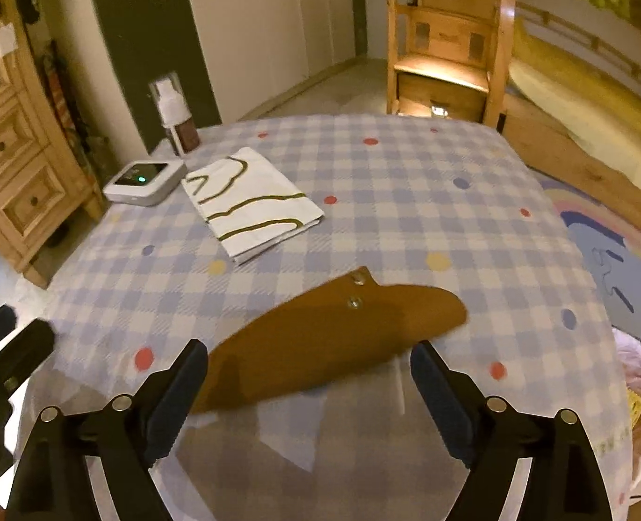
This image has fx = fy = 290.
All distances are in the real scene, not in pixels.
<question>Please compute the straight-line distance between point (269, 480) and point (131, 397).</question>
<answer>2.8 in.</answer>
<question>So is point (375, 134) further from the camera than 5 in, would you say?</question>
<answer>Yes.</answer>
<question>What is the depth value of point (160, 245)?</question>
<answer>7.6 in.</answer>
